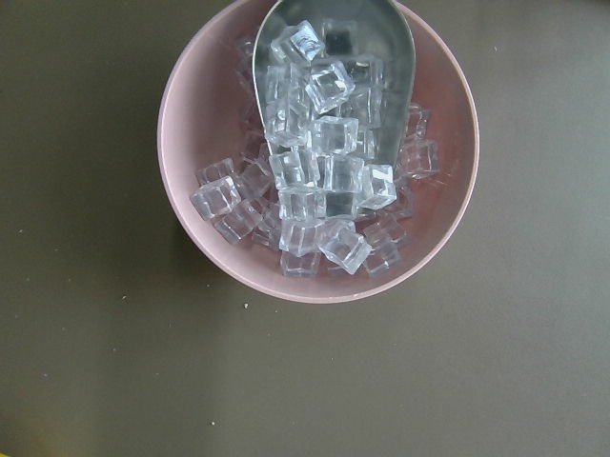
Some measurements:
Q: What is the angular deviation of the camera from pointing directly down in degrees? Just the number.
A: 3
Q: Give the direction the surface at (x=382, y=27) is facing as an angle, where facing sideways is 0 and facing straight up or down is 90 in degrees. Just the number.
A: 33
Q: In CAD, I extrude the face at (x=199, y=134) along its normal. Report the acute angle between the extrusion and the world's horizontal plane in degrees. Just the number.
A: 19
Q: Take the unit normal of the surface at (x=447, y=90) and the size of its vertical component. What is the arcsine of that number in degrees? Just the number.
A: 11
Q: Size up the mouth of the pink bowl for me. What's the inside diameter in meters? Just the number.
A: 0.19
